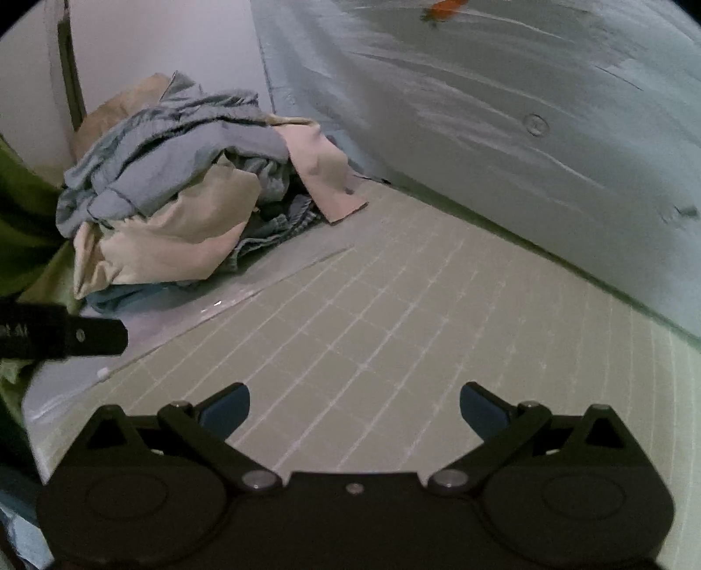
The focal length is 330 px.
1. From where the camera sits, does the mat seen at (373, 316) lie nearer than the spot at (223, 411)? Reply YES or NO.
NO
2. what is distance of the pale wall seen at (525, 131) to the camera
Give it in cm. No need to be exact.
Around 29 cm
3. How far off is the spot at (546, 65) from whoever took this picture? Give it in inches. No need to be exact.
Around 9 in
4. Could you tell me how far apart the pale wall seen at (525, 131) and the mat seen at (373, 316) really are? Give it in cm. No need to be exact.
Around 26 cm
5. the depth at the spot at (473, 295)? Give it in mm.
Around 324 mm
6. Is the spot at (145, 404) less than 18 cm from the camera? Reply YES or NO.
NO
